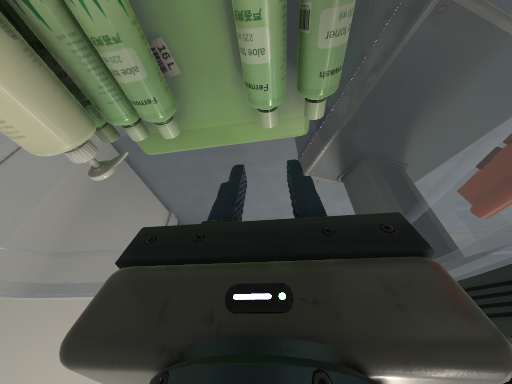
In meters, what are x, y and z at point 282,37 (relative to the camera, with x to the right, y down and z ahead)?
(0.024, -0.139, 0.166)

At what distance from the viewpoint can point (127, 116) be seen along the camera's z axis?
223mm

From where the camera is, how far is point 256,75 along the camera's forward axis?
0.603 feet

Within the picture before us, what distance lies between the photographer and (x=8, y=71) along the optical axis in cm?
14.0

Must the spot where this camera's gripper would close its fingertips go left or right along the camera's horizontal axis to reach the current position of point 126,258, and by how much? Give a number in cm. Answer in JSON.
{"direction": "left", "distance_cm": 5.8}

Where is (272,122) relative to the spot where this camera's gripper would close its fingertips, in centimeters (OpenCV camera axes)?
(1.2, -7.1, 7.2)

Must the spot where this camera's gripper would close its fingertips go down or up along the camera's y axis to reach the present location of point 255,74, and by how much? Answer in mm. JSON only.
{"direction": "up", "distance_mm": 99}

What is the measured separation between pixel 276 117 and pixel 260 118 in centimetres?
2.0

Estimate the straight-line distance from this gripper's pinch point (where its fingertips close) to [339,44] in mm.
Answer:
132

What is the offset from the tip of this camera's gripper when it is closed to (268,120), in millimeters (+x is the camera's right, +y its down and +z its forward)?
(7, -72, 69)

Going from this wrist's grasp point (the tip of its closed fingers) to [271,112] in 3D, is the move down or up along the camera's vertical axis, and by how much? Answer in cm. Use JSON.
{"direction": "up", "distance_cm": 7.9}

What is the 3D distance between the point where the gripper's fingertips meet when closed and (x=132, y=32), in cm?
17.5

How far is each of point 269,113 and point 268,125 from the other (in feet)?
0.05

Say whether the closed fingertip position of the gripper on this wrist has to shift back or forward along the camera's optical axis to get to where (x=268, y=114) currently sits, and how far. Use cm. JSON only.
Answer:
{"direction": "forward", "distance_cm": 6.3}

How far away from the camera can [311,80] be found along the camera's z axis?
0.19 m

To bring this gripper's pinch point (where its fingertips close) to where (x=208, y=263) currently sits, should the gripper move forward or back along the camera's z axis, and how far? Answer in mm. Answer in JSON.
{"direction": "back", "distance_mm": 96}

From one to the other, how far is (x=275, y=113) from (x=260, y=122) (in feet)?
0.07

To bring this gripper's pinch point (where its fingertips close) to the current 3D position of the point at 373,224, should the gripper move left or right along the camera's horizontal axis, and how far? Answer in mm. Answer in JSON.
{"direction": "right", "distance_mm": 35}

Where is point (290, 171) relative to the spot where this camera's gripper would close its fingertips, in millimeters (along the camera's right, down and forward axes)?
(17, 2, -25)

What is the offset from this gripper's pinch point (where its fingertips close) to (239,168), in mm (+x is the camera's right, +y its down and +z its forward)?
(-23, -2, -10)
